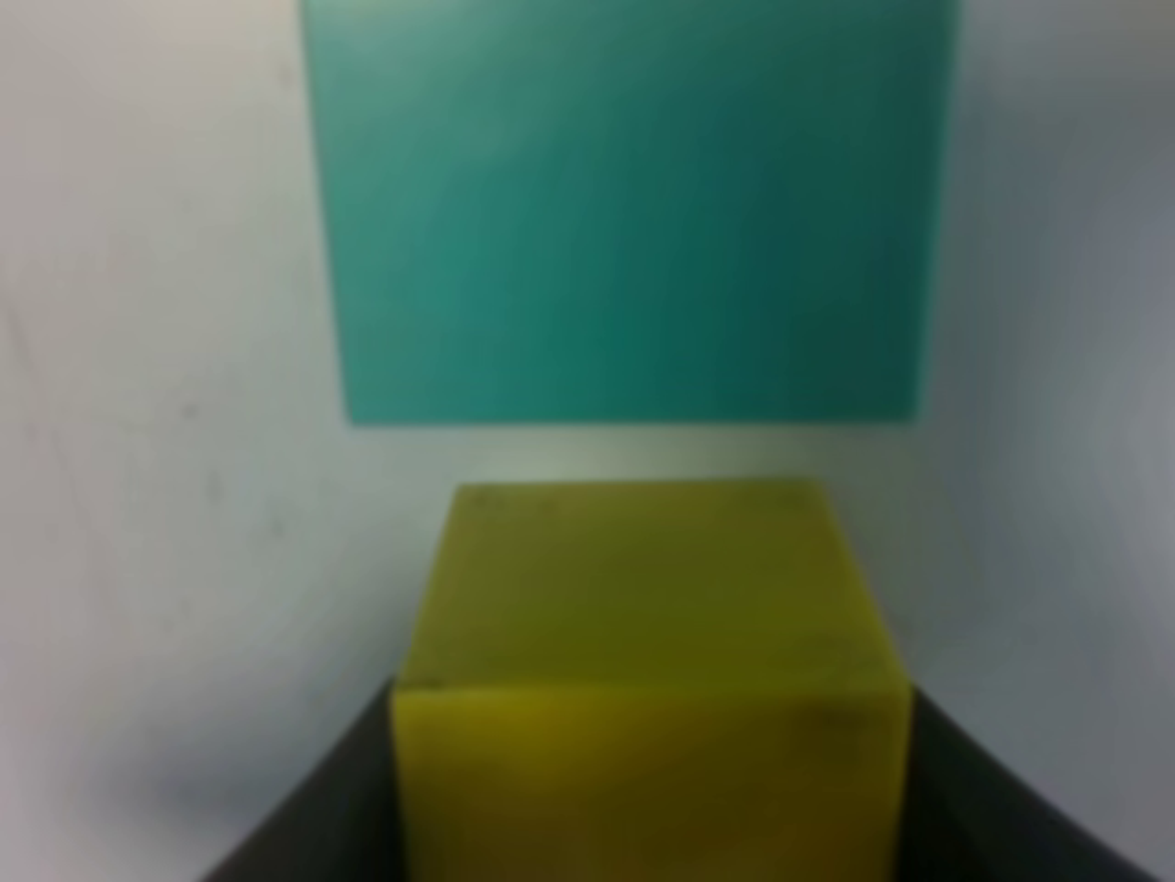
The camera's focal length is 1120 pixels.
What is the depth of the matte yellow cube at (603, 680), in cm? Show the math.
True size ≈ 4.3 cm
Edge pixels: (399, 680), (907, 680)
Apparent size = 907 - 399 = 508 px
Distance from the camera = focal length × true size / apparent size = 1120 × 4.3 / 508 = 9.5 cm
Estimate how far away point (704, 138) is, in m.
0.11
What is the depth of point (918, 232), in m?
0.11
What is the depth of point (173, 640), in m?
0.12
